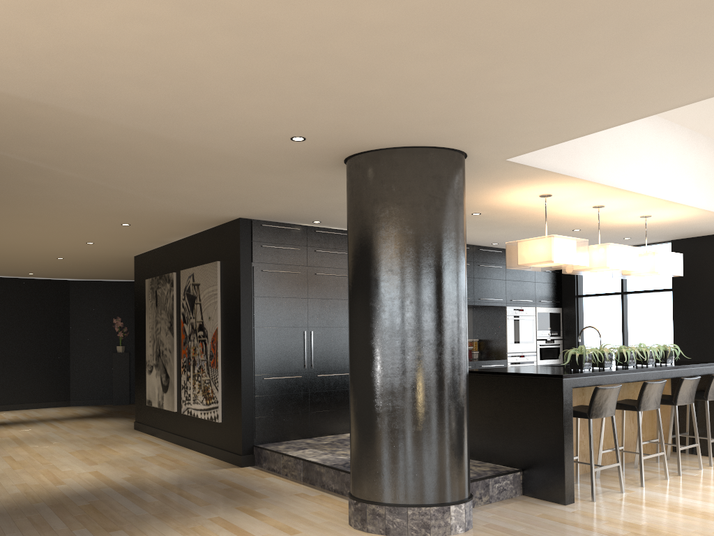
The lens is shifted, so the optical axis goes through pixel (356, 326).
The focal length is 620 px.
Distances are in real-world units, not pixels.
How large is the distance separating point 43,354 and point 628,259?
1162 centimetres

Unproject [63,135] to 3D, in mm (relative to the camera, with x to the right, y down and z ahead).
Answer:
(-1917, -1247, 4015)

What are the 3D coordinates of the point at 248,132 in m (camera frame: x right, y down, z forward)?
(-0.70, -1.26, 4.00)

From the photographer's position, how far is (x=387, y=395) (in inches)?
171

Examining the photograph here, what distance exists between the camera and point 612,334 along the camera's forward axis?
31.7 ft

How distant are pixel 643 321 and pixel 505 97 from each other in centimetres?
685

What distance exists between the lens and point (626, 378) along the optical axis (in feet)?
18.5

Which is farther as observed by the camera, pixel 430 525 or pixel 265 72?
pixel 430 525

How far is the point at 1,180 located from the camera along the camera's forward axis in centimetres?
510

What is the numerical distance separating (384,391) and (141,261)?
638 centimetres

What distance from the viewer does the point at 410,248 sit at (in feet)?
14.2

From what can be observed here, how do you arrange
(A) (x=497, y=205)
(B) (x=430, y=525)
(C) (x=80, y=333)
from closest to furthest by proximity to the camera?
(B) (x=430, y=525) → (A) (x=497, y=205) → (C) (x=80, y=333)

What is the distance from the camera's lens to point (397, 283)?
4.34 metres

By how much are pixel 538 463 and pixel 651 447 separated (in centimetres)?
252

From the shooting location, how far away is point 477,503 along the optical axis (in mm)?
5030

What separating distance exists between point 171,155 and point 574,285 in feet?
24.5

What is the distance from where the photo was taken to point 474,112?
12.1 ft

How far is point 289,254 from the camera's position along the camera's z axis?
711 centimetres

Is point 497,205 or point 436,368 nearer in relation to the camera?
point 436,368

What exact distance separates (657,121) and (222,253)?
4805mm

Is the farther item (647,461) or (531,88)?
(647,461)

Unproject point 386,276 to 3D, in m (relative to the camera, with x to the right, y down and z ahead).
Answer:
(0.21, -0.36, 4.36)

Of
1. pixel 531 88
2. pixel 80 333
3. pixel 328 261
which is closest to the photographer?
pixel 531 88
